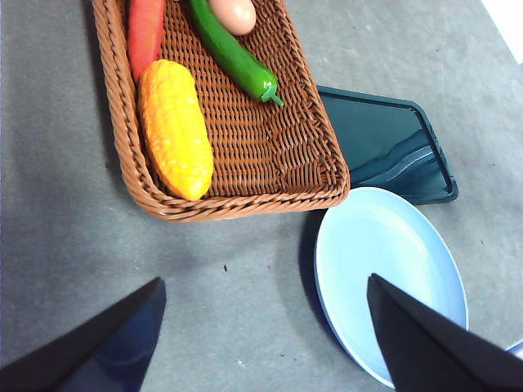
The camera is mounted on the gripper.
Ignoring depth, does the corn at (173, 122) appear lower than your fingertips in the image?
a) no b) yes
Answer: a
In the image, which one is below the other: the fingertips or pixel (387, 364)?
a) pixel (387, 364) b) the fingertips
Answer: a
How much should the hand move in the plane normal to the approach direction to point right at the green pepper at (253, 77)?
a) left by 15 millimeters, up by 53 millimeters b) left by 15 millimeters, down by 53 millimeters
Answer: a
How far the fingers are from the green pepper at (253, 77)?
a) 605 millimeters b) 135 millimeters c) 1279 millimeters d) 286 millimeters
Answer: d
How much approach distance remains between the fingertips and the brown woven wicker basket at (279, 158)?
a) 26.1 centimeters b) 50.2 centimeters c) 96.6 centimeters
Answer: a
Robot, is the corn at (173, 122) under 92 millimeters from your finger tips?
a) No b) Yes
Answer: a
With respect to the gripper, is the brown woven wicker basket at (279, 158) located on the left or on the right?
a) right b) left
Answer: a
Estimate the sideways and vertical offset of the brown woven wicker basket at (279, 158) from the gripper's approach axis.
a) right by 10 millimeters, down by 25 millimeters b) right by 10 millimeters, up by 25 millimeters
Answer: a
